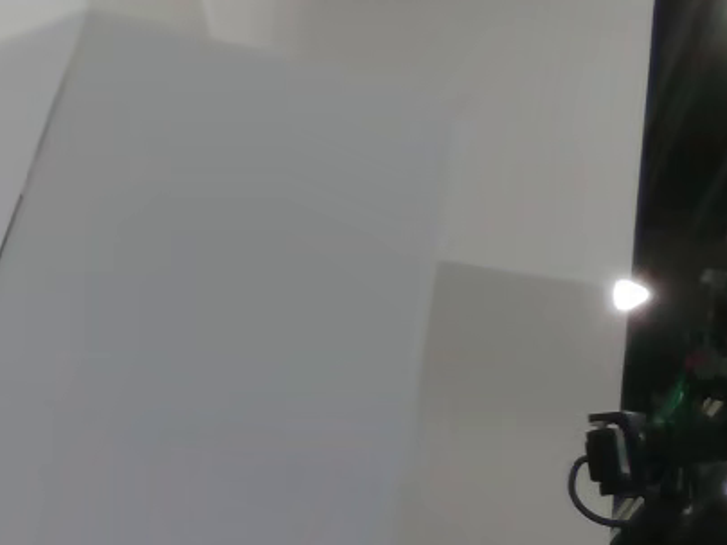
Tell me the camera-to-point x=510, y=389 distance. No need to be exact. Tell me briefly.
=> The camera is 2.1 m from point x=510, y=389.
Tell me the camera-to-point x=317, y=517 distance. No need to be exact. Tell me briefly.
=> The camera is 0.9 m from point x=317, y=517.
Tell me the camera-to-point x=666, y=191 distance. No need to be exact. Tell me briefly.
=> The camera is 4.9 m from point x=666, y=191.
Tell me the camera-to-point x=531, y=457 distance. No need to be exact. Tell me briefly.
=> The camera is 2.1 m from point x=531, y=457.
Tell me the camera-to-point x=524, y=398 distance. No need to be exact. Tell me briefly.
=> The camera is 2.1 m from point x=524, y=398.
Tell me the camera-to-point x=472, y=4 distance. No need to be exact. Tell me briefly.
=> The camera is 2.5 m from point x=472, y=4.
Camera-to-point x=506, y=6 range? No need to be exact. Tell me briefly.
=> The depth is 2.5 m.
